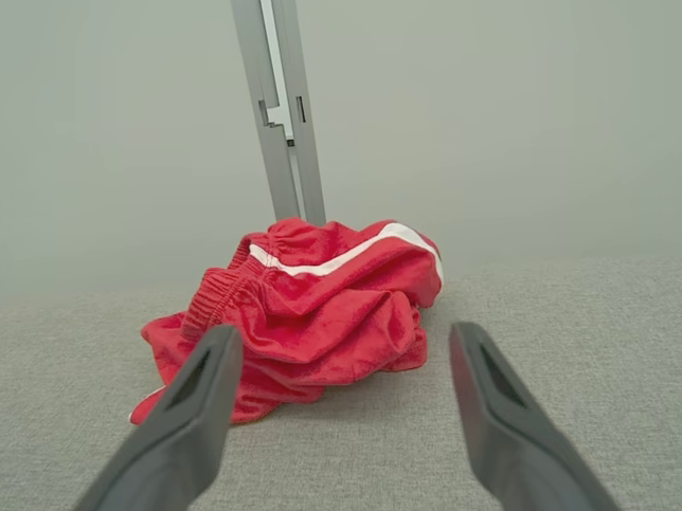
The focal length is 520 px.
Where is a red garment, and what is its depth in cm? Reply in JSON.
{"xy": [323, 290], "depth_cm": 32.4}
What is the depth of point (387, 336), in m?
0.282
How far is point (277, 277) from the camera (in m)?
0.332
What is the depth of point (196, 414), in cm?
8.3
